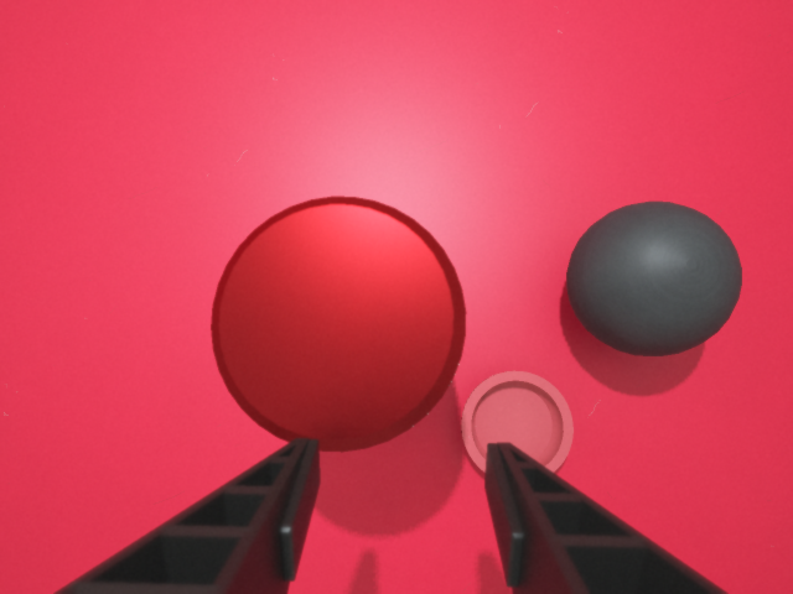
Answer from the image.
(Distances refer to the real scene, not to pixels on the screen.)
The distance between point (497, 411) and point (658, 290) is 93 millimeters.
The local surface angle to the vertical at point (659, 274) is 68°.
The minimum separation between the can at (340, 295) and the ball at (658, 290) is 55 millimeters.
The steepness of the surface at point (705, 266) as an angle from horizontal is 9°.
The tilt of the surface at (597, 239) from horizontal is 65°.
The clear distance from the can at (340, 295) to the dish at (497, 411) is 19 millimeters.
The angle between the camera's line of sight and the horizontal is 82°.
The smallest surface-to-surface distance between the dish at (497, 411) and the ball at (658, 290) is 29 millimeters.
